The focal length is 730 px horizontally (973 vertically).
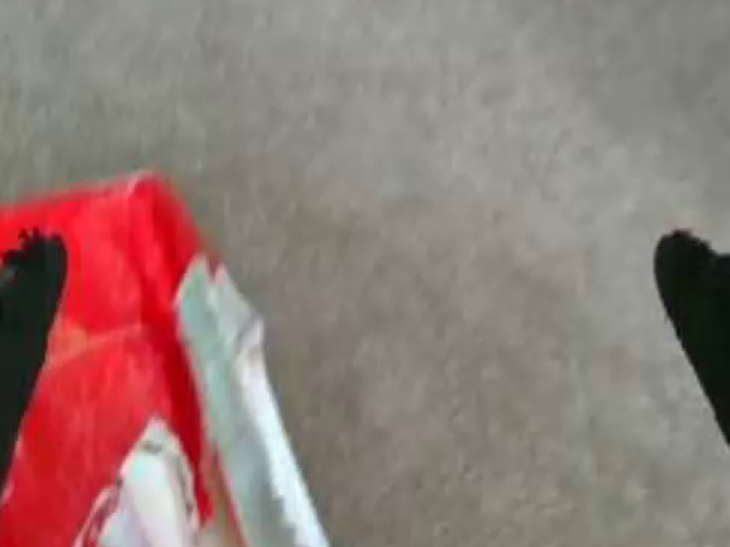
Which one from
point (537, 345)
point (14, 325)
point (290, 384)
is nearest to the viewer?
point (14, 325)

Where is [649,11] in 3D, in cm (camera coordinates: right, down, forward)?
(11.5, -8.0, 30.5)

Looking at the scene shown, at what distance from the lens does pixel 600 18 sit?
0.964 feet

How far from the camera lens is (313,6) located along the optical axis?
9.67 inches

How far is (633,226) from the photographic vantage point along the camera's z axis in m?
0.283

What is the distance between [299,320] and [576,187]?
0.115 m

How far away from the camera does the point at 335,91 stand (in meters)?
0.244

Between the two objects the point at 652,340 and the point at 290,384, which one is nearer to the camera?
the point at 290,384

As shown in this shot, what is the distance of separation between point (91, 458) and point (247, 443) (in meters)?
0.040

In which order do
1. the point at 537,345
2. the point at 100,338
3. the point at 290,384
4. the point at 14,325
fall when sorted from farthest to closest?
the point at 537,345
the point at 290,384
the point at 100,338
the point at 14,325

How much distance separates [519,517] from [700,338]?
0.138 metres

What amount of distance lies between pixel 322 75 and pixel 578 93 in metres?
0.103

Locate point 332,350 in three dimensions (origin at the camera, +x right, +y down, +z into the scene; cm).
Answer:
(-1.0, 1.8, 22.8)

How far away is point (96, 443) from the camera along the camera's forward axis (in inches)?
6.64

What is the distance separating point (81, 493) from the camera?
0.167 meters

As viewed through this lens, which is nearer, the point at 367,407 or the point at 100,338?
the point at 100,338

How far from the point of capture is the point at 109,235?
179mm

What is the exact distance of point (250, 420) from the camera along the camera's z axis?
16.1cm

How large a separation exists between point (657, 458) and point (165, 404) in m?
0.183

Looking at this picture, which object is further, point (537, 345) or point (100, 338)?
point (537, 345)

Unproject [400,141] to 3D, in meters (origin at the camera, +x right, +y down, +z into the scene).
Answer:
(0.011, -0.034, 0.250)

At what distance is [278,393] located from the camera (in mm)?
220

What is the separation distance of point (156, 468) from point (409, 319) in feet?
0.326
